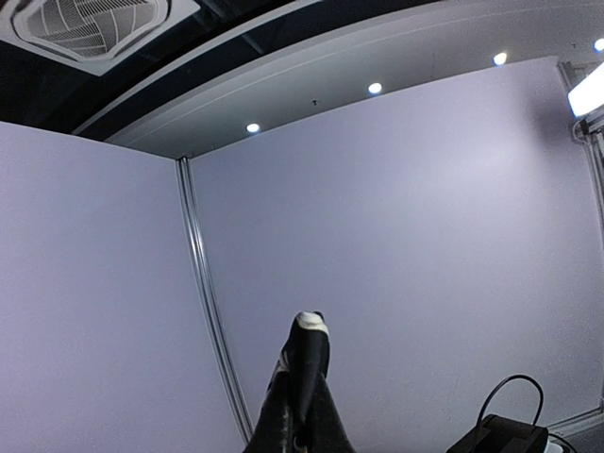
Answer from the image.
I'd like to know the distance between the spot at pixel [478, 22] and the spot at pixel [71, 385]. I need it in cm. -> The distance separating the spot at pixel [478, 22] and the spot at pixel [71, 385] is roughly 282.3cm.
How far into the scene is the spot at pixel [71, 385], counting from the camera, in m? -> The estimated depth of the spot at pixel [71, 385] from the camera is 0.415m.
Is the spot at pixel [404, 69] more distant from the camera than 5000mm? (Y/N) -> N
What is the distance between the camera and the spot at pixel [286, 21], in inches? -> The spot at pixel [286, 21] has a depth from the camera of 71.6in.
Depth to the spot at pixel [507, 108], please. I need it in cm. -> In this image, the depth of the spot at pixel [507, 108] is roughly 61.9cm.
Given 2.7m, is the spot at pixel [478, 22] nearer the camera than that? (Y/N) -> Y
